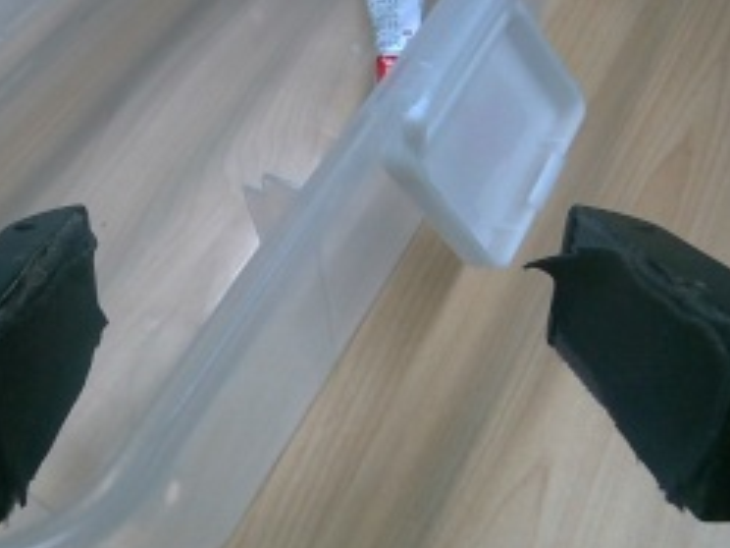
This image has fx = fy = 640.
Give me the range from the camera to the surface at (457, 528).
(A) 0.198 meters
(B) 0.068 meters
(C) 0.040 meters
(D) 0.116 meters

(A) 0.198 meters

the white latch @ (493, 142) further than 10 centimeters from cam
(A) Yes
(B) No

(A) Yes

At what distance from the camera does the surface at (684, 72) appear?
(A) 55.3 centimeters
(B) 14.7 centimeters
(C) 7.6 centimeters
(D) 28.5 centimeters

(D) 28.5 centimeters

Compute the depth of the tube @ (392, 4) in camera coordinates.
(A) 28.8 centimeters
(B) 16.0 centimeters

(A) 28.8 centimeters

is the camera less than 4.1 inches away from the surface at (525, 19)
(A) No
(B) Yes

(A) No

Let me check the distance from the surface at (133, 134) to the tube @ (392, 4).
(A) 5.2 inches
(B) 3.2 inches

(A) 5.2 inches

